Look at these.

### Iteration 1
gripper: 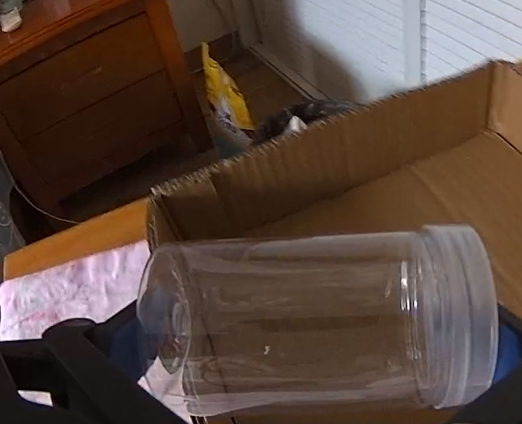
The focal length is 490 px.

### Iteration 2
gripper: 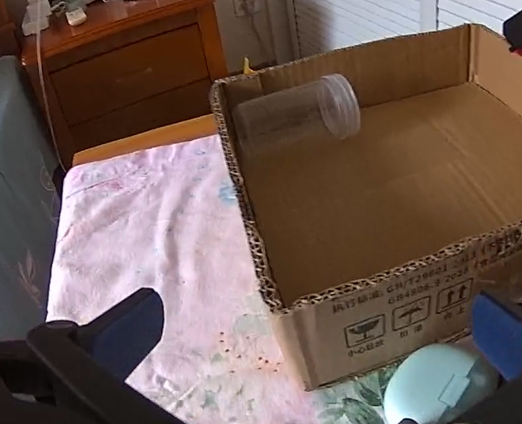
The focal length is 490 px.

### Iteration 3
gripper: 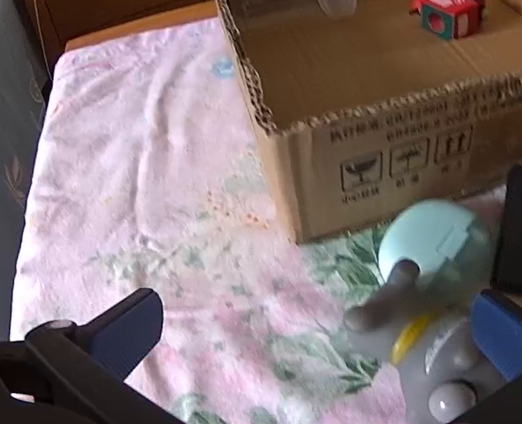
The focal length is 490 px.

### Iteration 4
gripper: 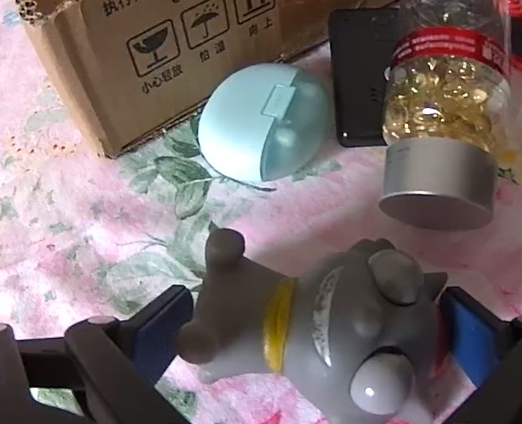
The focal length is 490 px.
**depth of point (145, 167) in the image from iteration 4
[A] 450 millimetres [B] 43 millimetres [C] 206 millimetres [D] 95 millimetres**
[C] 206 millimetres

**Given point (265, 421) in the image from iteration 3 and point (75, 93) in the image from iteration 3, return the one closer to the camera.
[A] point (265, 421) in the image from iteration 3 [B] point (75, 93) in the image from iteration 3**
[A] point (265, 421) in the image from iteration 3

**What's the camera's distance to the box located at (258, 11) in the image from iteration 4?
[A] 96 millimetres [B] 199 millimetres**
[B] 199 millimetres

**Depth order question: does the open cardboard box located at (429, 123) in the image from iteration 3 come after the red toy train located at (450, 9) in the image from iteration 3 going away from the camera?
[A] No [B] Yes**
[A] No

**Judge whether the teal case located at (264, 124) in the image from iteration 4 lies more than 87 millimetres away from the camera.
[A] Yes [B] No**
[A] Yes

